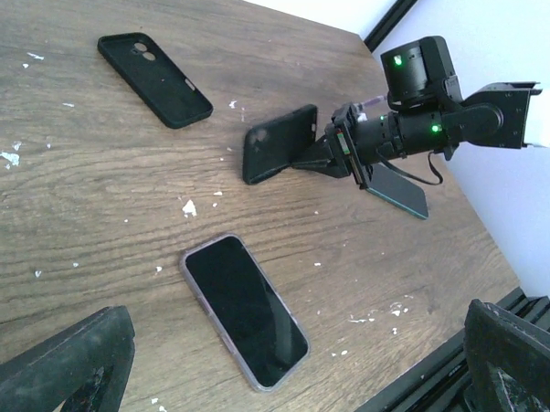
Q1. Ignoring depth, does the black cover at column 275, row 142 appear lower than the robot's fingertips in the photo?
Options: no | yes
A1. no

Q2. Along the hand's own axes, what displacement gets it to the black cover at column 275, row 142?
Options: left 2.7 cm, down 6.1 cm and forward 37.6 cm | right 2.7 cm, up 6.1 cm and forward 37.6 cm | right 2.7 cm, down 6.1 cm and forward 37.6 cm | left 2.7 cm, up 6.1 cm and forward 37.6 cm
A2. left 2.7 cm, down 6.1 cm and forward 37.6 cm

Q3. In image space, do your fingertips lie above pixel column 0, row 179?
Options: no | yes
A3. no

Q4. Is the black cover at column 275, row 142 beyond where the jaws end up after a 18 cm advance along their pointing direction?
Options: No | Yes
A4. Yes

